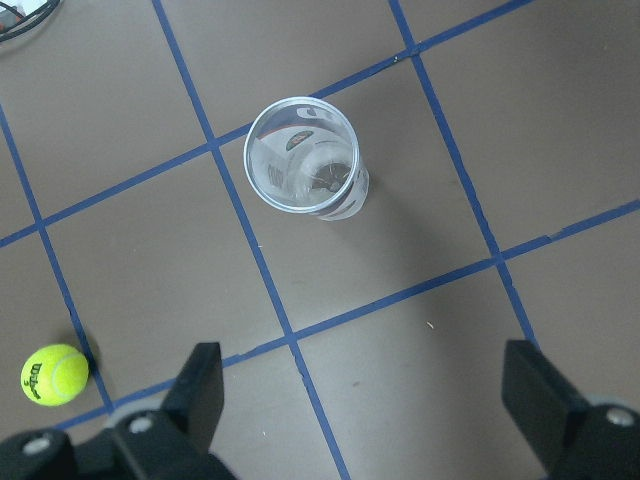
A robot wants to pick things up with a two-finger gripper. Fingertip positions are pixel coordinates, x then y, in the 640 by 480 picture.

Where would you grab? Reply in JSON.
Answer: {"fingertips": [[45, 337], [73, 409]]}

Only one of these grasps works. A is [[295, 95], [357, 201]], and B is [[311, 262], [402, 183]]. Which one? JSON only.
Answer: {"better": "A", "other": "misses"}

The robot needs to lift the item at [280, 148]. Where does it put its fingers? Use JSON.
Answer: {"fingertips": [[280, 216], [360, 126]]}

